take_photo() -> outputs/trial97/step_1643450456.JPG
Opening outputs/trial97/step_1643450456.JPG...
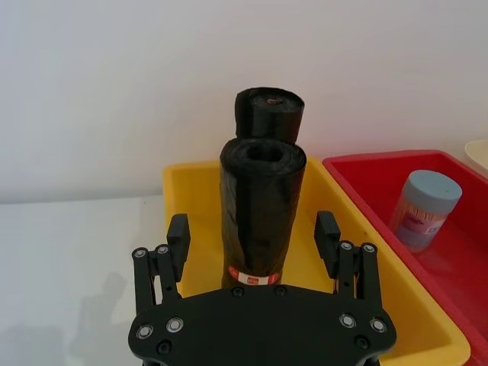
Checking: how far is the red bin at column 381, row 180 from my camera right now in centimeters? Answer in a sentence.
In camera coordinates, the red bin at column 381, row 180 has a depth of 42.2cm.
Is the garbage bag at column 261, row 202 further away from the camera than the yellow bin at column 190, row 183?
No
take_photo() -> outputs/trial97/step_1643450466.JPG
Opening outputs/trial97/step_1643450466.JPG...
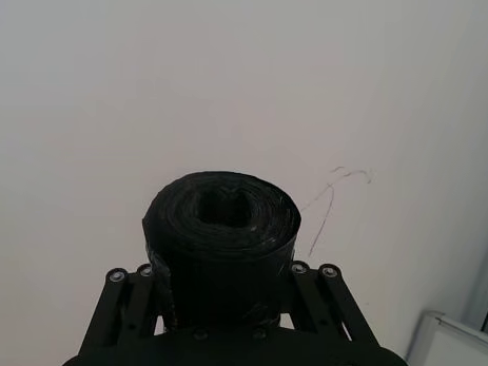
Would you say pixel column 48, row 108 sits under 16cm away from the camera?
No
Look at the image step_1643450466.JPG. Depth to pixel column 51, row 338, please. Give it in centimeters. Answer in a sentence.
The estimated depth of pixel column 51, row 338 from the camera is 37.5cm.
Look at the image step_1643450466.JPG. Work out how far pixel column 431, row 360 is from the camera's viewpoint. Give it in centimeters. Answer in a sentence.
Along the camera's viewing axis, pixel column 431, row 360 is 82.1cm out.
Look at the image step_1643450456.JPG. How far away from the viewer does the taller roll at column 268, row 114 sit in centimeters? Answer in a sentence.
The depth of the taller roll at column 268, row 114 is 23.6cm.
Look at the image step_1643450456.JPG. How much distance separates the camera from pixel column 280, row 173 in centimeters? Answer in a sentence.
In camera coordinates, pixel column 280, row 173 has a depth of 16.1cm.
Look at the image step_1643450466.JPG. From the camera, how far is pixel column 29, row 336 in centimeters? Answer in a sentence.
The distance between the lens and pixel column 29, row 336 is 36.0cm.
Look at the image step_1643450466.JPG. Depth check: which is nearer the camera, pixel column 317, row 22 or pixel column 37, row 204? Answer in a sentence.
Between pixel column 317, row 22 and pixel column 37, row 204, the one more in the foreground is pixel column 37, row 204.
